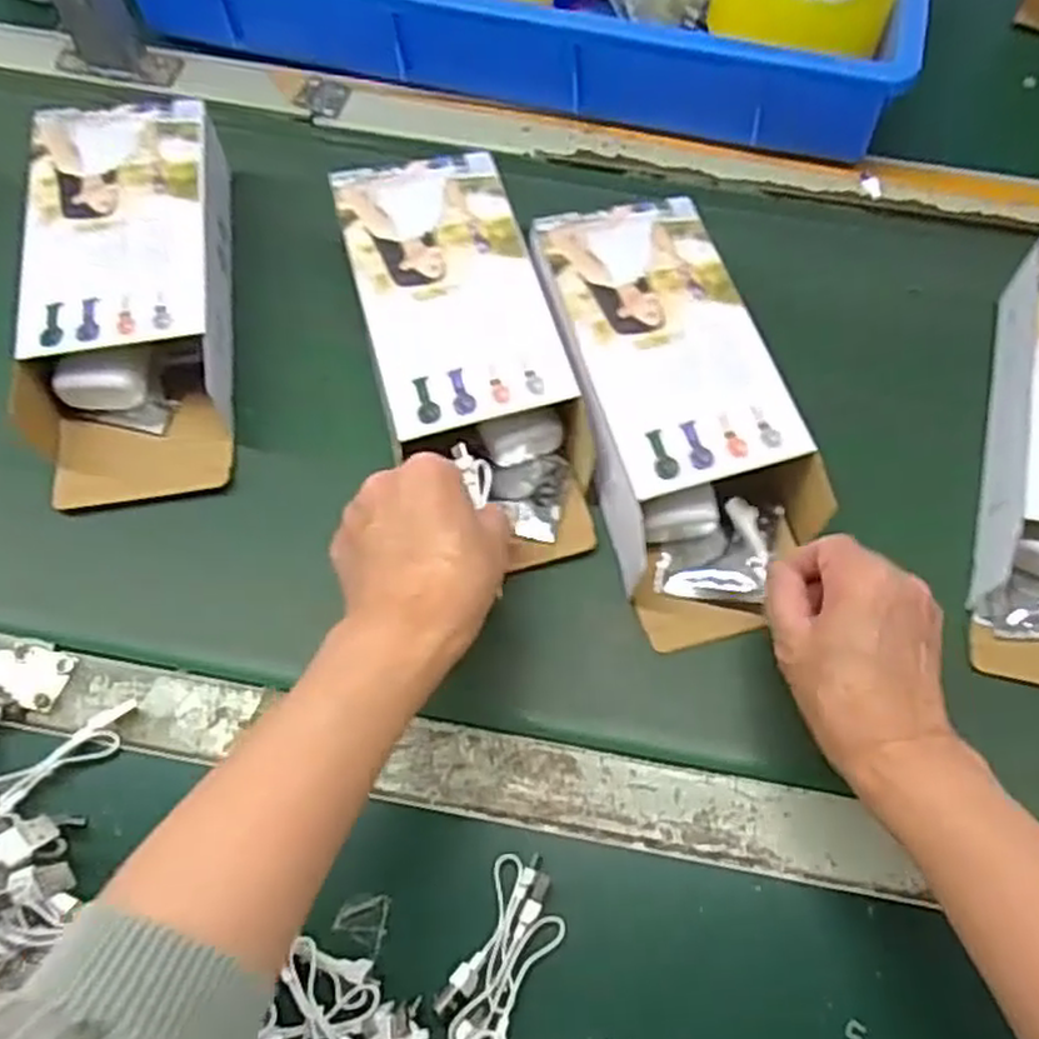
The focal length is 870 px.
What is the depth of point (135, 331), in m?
0.48
